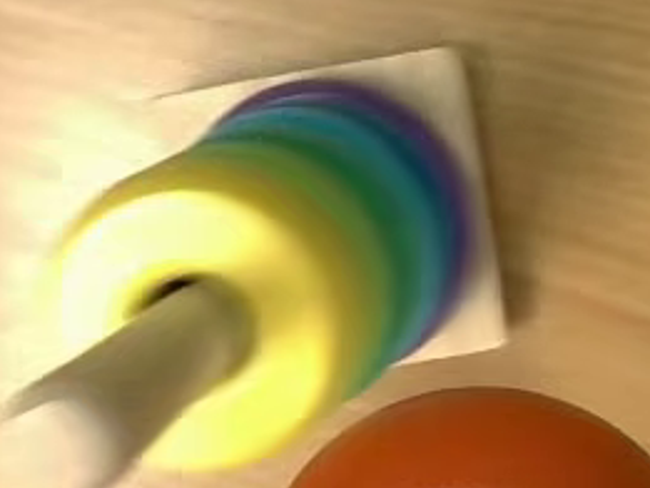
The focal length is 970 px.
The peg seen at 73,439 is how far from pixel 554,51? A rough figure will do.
Around 20 centimeters

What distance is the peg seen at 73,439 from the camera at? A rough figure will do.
Around 11 centimeters

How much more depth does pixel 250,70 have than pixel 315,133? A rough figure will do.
Around 9 centimeters

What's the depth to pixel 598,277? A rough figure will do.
Around 28 centimeters

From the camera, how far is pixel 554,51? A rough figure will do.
Around 27 centimeters

